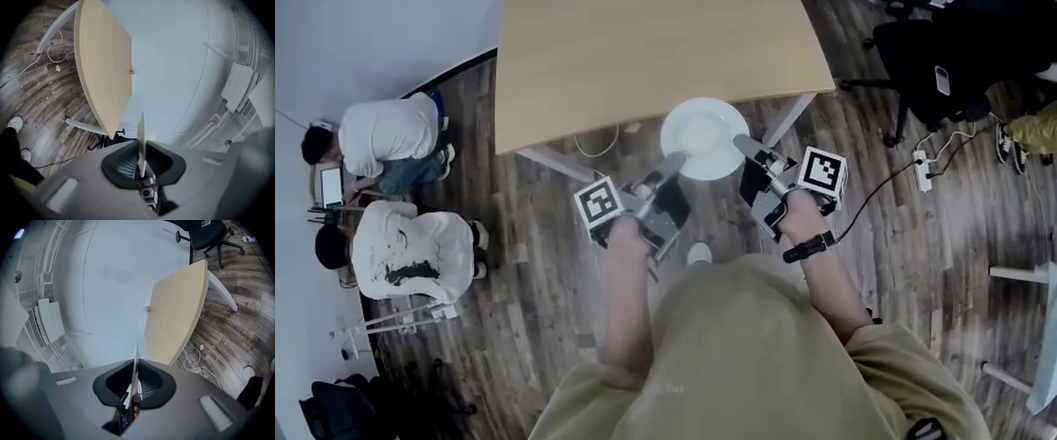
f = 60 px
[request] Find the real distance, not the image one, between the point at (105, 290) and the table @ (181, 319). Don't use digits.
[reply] One hundred thirty-one centimetres
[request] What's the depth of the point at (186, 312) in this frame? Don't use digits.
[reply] Thirty centimetres
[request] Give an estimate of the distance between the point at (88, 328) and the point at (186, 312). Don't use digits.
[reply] One hundred ninety-four centimetres
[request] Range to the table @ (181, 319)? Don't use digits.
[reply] Thirty-five centimetres
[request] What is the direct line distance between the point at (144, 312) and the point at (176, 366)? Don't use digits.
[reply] One hundred forty-three centimetres
